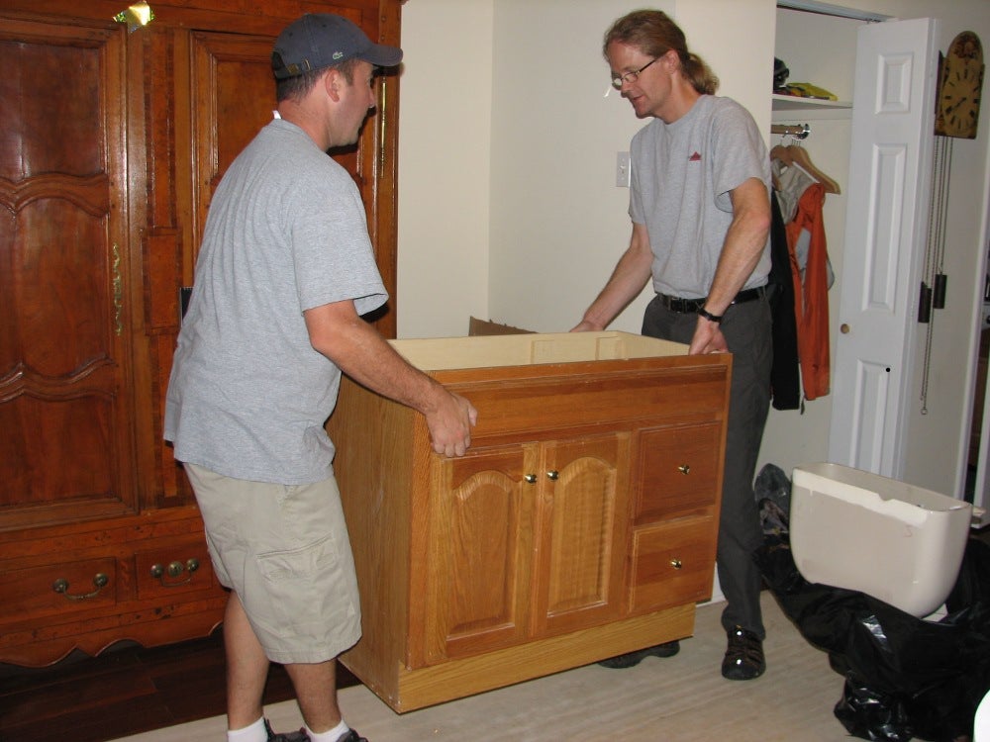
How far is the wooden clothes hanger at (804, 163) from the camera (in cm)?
364.1
